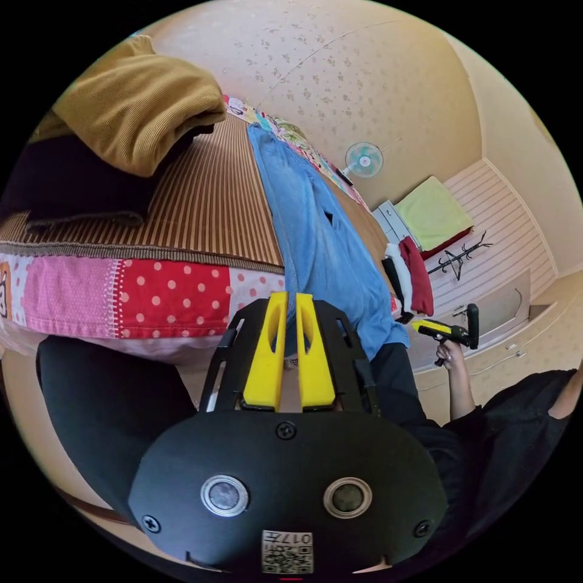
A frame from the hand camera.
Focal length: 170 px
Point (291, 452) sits four centimetres from the camera.
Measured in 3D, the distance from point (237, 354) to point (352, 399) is six centimetres.
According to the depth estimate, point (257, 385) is six centimetres from the camera.
